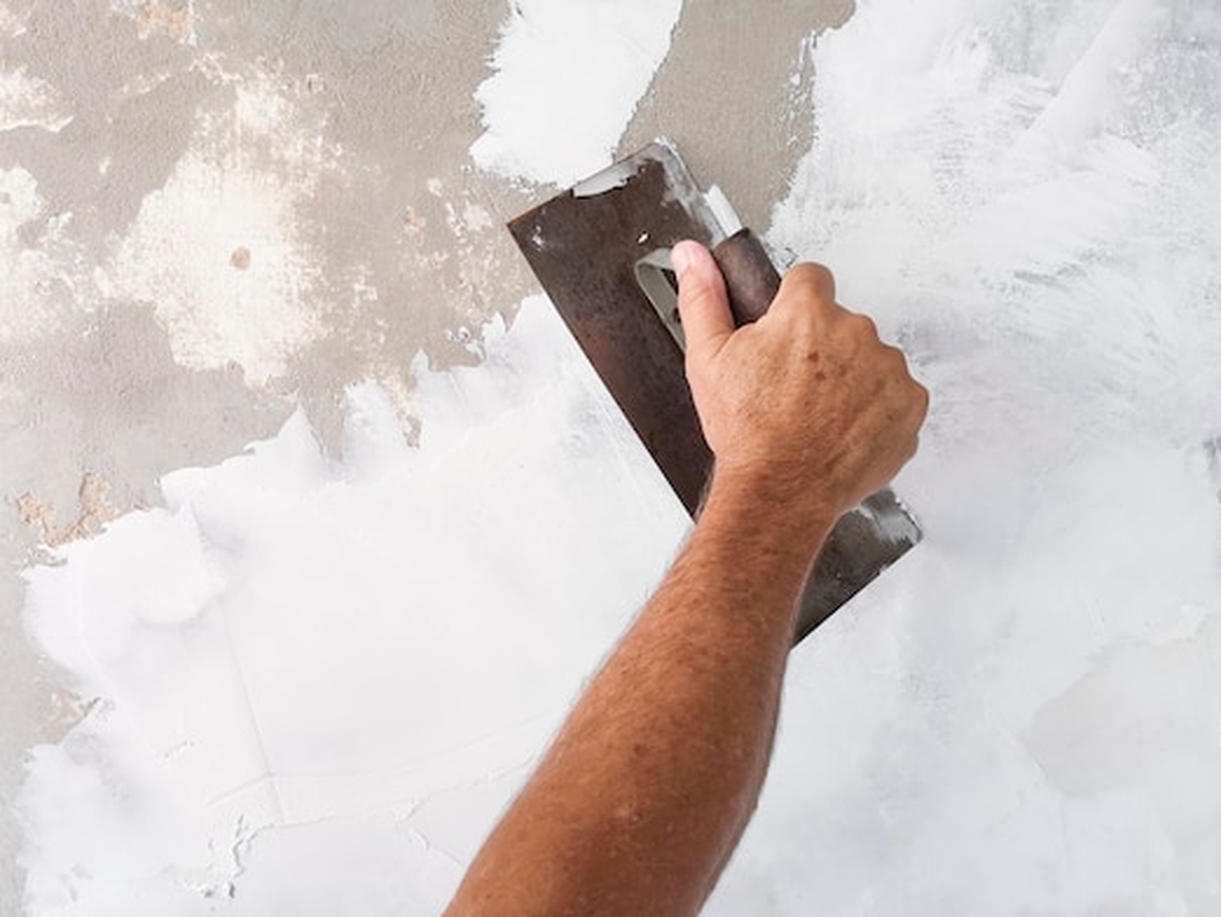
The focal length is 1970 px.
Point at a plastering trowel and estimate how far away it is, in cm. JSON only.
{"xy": [646, 333], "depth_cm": 108.3}
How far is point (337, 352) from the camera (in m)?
1.119
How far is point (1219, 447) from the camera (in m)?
1.078
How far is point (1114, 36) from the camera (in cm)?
106.1
